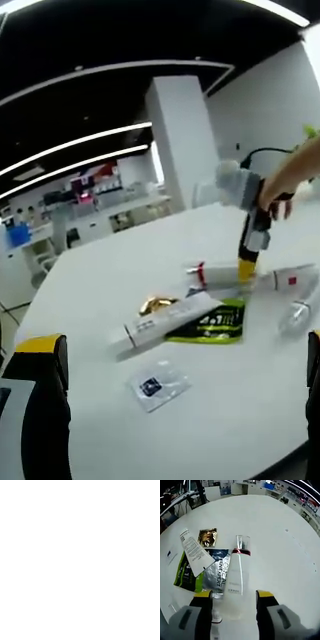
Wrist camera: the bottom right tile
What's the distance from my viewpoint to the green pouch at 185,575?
~5.4 inches
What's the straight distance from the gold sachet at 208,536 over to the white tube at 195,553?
~2.7 inches
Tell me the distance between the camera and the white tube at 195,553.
~5.8 inches
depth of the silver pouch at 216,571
~5.9 inches
